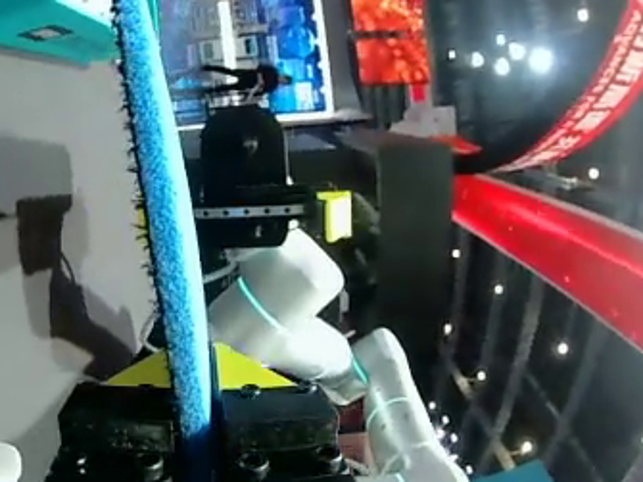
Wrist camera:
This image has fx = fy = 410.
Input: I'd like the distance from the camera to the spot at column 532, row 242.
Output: Close to 4038 millimetres.
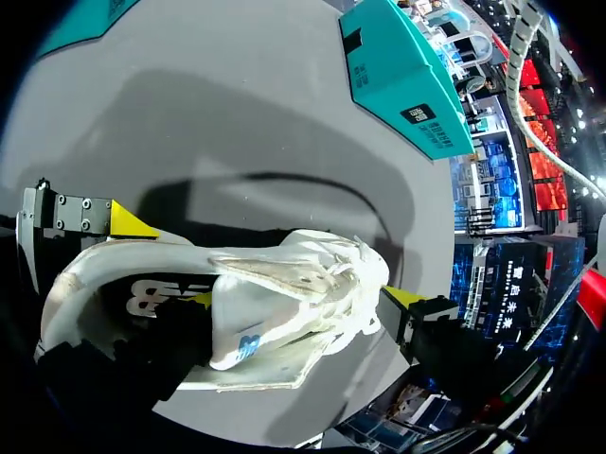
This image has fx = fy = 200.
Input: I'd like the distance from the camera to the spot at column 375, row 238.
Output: Close to 289 millimetres.
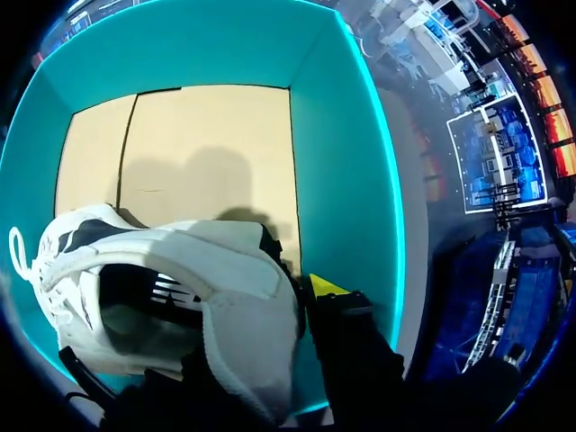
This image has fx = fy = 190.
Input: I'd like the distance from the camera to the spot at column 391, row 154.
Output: Close to 91 millimetres.
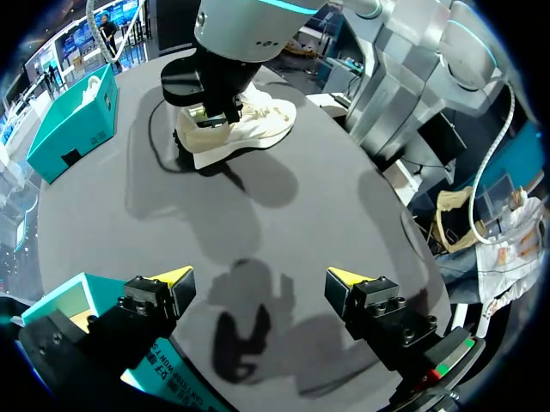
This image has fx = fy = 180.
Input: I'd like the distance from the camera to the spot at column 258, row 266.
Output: Close to 285 millimetres.
